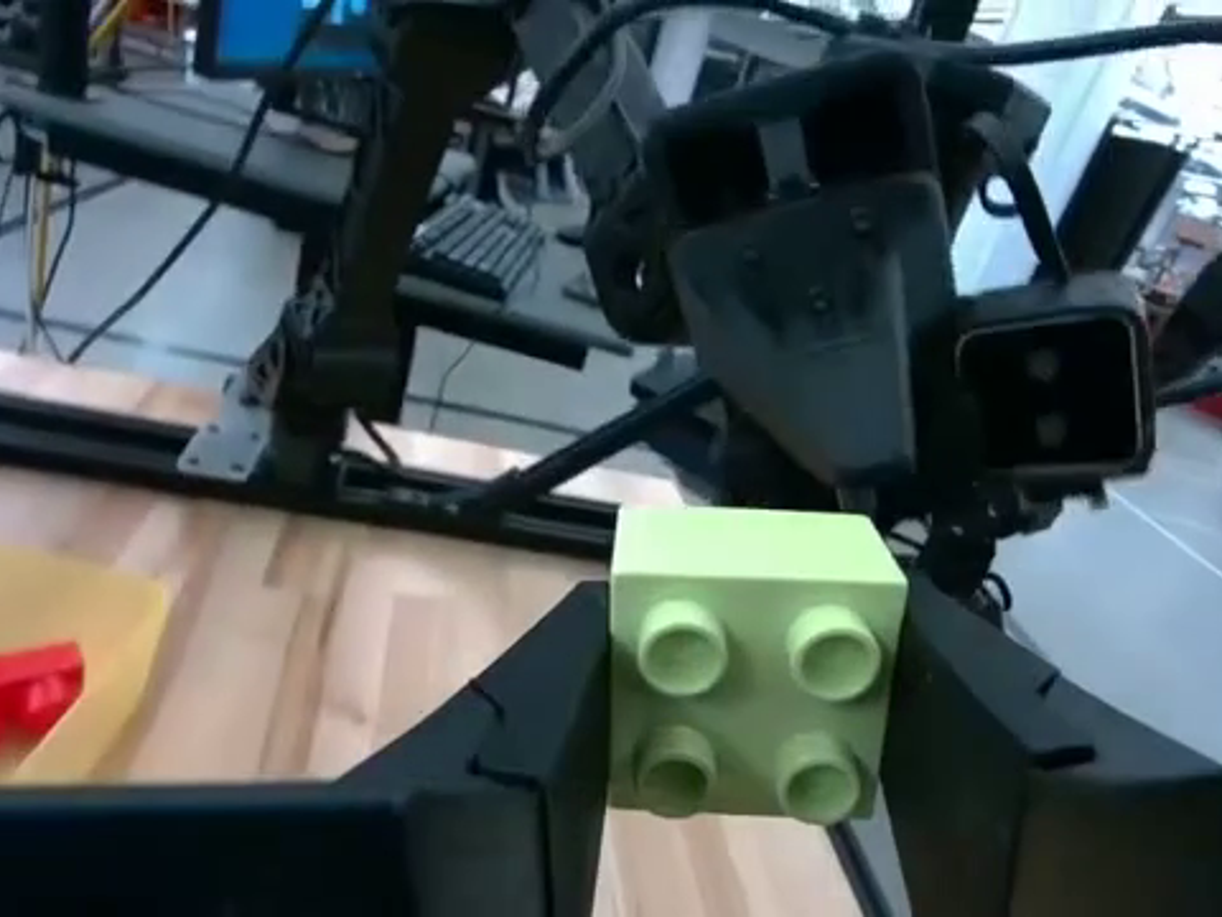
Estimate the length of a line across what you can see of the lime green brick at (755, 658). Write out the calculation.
Real size ≈ 3.6 cm
Opposite edges: (749, 814), (761, 511)
Size in pixels = √((761 - 749)² + (814 - 511)²) = 303 px
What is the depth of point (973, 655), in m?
0.079
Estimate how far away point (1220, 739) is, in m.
2.444
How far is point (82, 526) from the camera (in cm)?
54.4
